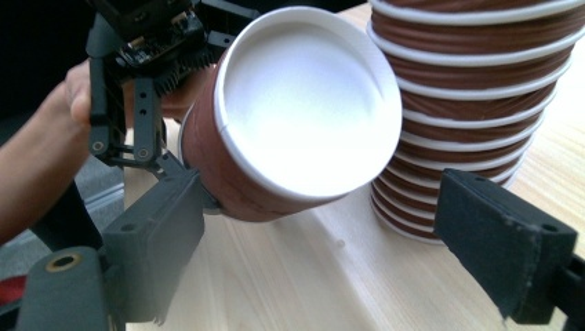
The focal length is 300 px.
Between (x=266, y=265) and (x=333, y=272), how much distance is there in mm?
46

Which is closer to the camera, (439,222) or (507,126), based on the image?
(439,222)

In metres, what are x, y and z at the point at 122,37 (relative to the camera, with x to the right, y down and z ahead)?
(-0.091, -0.068, 0.160)

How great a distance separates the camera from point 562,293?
63mm

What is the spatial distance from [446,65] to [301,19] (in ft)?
0.199

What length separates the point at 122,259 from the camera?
0.063 m

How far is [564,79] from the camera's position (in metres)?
0.297

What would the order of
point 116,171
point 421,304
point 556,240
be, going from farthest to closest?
1. point 116,171
2. point 421,304
3. point 556,240

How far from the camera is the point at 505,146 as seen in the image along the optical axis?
0.142 m

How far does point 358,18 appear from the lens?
497 millimetres

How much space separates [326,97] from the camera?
0.335ft

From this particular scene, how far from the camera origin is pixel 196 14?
18.1cm

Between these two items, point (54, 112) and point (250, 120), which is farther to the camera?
point (54, 112)

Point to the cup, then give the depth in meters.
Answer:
[304,104], 0.100 meters

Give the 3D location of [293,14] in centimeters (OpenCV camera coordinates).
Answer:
(0.0, -4.8, 9.5)

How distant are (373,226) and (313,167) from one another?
137 millimetres

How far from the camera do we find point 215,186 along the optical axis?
123 mm

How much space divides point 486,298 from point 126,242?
18.9 centimetres
